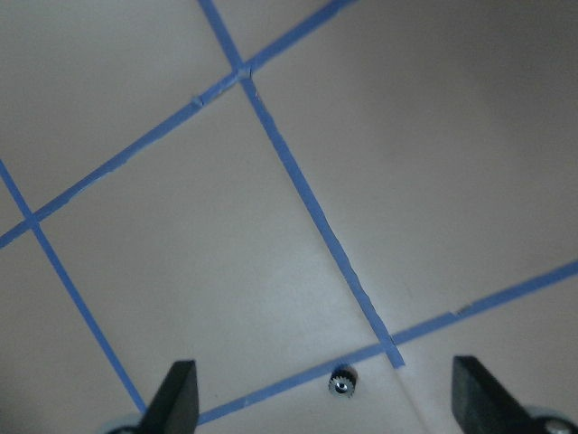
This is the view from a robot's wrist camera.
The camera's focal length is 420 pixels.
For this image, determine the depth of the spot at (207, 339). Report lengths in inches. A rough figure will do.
15 in.

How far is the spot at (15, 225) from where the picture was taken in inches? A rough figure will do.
16 in.

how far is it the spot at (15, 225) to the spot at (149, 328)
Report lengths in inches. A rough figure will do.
6 in.

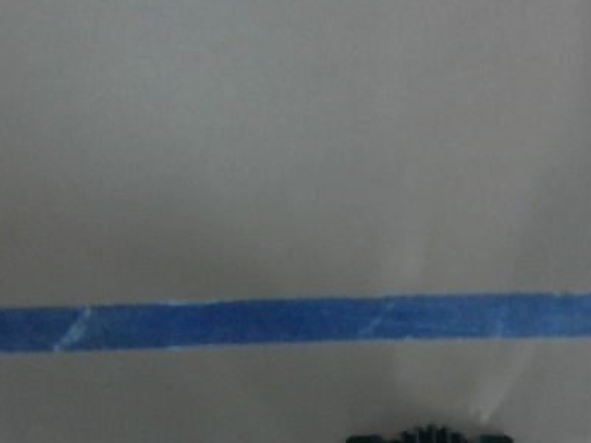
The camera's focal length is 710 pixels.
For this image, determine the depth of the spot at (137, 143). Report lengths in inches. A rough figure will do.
5 in.

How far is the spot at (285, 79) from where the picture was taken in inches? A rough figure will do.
5 in.

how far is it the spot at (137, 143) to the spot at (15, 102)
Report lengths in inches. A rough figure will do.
1 in.

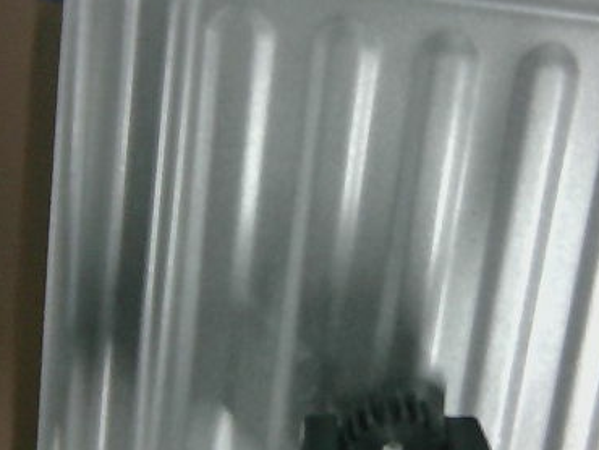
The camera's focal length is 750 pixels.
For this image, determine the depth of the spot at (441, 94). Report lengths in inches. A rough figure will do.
6 in.

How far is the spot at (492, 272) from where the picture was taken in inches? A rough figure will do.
6 in.

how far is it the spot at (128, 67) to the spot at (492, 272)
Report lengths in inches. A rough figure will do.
3 in.

